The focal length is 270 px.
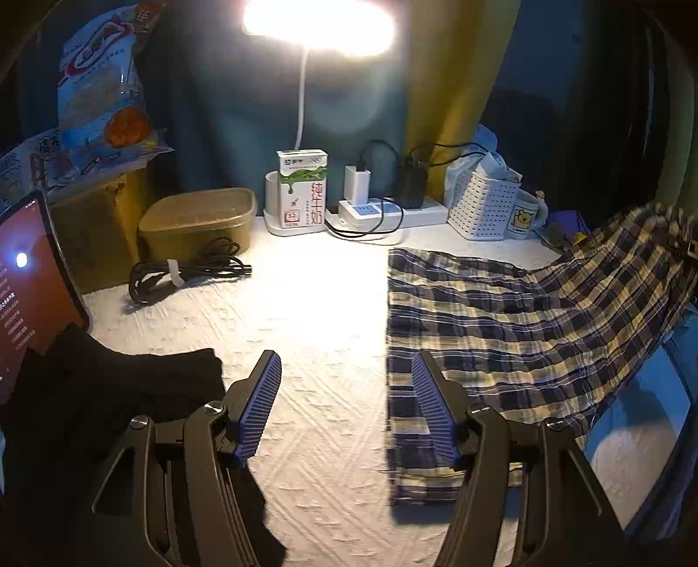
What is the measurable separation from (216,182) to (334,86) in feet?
0.75

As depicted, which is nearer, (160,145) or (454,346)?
(454,346)

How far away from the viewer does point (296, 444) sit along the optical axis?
0.554 ft

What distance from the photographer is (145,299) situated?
24.2 centimetres

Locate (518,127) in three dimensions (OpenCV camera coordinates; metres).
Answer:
(0.371, -0.351, 0.421)

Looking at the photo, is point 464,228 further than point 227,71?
Yes

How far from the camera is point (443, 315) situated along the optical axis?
10.41 inches

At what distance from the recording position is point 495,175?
33.9 centimetres

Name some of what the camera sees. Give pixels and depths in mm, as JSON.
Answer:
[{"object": "white cloth-covered table", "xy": [323, 313], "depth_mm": 269}]

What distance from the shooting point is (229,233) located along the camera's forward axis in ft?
0.98

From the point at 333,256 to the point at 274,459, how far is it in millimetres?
251

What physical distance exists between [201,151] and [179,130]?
0.05 m

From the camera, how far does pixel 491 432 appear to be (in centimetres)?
6.3

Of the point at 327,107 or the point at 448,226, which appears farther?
the point at 448,226

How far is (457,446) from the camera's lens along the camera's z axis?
0.06 meters

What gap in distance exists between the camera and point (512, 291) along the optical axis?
296 millimetres

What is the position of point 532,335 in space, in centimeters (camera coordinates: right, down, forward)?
(20.5, 5.1, 24.6)

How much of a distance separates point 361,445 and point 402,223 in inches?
13.32
